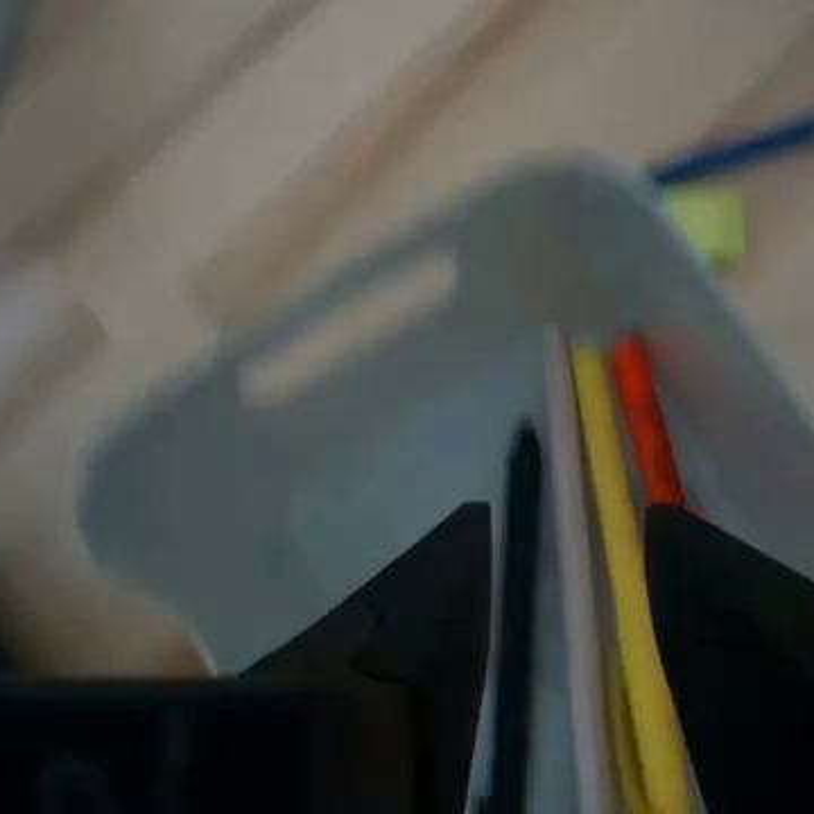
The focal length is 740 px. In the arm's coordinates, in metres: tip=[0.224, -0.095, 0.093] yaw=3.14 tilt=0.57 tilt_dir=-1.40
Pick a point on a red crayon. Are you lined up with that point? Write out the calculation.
Red crayon: pixel (638, 430)
Going straight down, the gripper lands at: (588, 556)
Gap right in the picture ~ 0.015 m
Gap up in the picture ~ 0.033 m
Picture right, in the arm's axes = (cos(yaw), sin(yaw)) = (cos(3.14), sin(3.14)) = (-1.000, 0.002)
Picture up, in the arm's axes = (-sin(yaw), cos(yaw)) = (-0.002, -1.000)
Move = gap right * picture right + gap up * picture up = 0.015 * (-1.000, 0.002) + 0.033 * (-0.002, -1.000) = (-0.015, -0.033) m
Target = tip + move = (0.224, -0.095) + (-0.015, -0.033) = (0.209, -0.128) m
Distance to move = sqrt((-0.015)**2 + (-0.033)**2) = 0.036 m
Lined up (within 0.02 m)? 0.036 >= 0.02, so no
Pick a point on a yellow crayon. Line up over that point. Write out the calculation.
Yellow crayon: pixel (627, 564)
Going straight down, the gripper lands at: (588, 556)
Gap right in the picture ~ 0.010 m
Gap up in the picture ~ -0.002 m
Picture right, in the arm's axes = (cos(yaw), sin(yaw)) = (cos(3.14), sin(3.14)) = (-1.000, 0.002)
Picture up, in the arm's axes = (-sin(yaw), cos(yaw)) = (-0.002, -1.000)
Move = gap right * picture right + gap up * picture up = 0.010 * (-1.000, 0.002) + (-0.002) * (-0.002, -1.000) = (-0.010, 0.002) m
Target = tip + move = (0.224, -0.095) + (-0.010, 0.002) = (0.214, -0.093) m
Distance to move = sqrt((-0.010)**2 + 0.002**2) = 0.010 m
Lined up already (within 0.02 m)? 0.010 < 0.02, so yes
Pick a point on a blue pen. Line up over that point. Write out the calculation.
Blue pen: pixel (776, 136)
Going straight down, the gripper lands at: (588, 556)
Gap right in the picture ~ 0.061 m
Gap up in the picture ~ 0.124 m
Picture right, in the arm's axes = (cos(yaw), sin(yaw)) = (cos(3.14), sin(3.14)) = (-1.000, 0.002)
Picture up, in the arm's axes = (-sin(yaw), cos(yaw)) = (-0.002, -1.000)
Move = gap right * picture right + gap up * picture up = 0.061 * (-1.000, 0.002) + 0.124 * (-0.002, -1.000) = (-0.061, -0.124) m
Target = tip + move = (0.224, -0.095) + (-0.061, -0.124) = (0.163, -0.219) m
Distance to move = sqrt((-0.061)**2 + (-0.124)**2) = 0.138 m
Lined up already (within 0.02 m)? 0.138 >= 0.02, so no
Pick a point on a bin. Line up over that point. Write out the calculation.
Bin: pixel (326, 430)
Going straight down, the gripper lands at: (588, 556)
Gap right in the picture ~ -0.072 m
Gap up in the picture ~ 0.035 m
Picture right, in the arm's axes = (cos(yaw), sin(yaw)) = (cos(3.14), sin(3.14)) = (-1.000, 0.002)
Picture up, in the arm's axes = (-sin(yaw), cos(yaw)) = (-0.002, -1.000)
Move = gap right * picture right + gap up * picture up = -0.072 * (-1.000, 0.002) + 0.035 * (-0.002, -1.000) = (0.072, -0.035) m
Target = tip + move = (0.224, -0.095) + (0.072, -0.035) = (0.296, -0.130) m
Distance to move = sqrt(0.072**2 + (-0.035)**2) = 0.080 m
Lined up already (within 0.02 m)? 0.080 >= 0.02, so no
